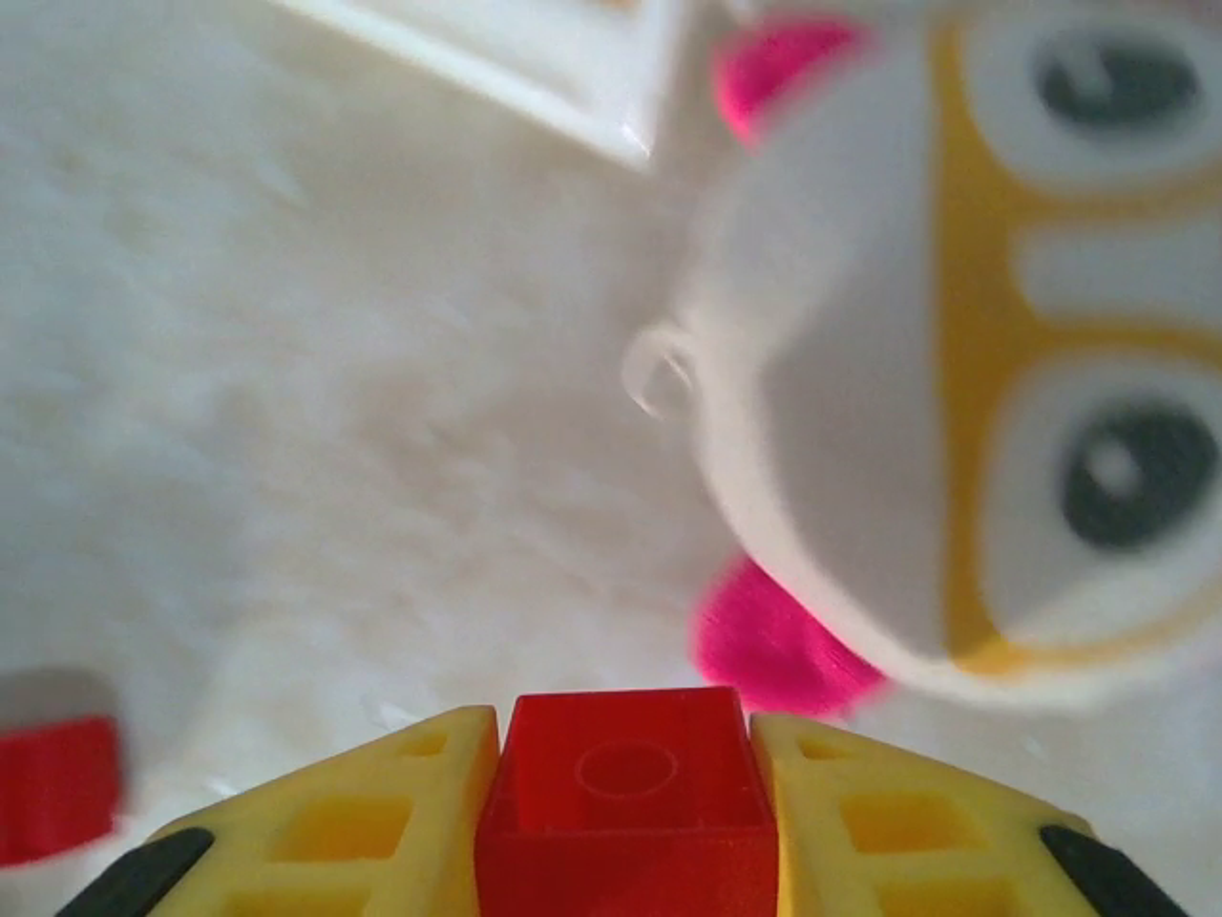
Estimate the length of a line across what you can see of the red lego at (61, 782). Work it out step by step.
Real size ≈ 3.1 cm
Edges: (61, 723), (61, 851)
Apparent size = 851 - 723 = 128 px
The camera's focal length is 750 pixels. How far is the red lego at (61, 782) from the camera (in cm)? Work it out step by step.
Depth = focal length · real size / apparent size = 750 · 3.1 / 128 = 18.2 cm
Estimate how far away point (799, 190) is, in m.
0.114
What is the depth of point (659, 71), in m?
0.147
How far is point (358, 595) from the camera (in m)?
0.196
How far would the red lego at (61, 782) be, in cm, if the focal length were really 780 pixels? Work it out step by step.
Depth = focal length · real size / apparent size = 780 · 3.1 / 128 = 18.9 cm
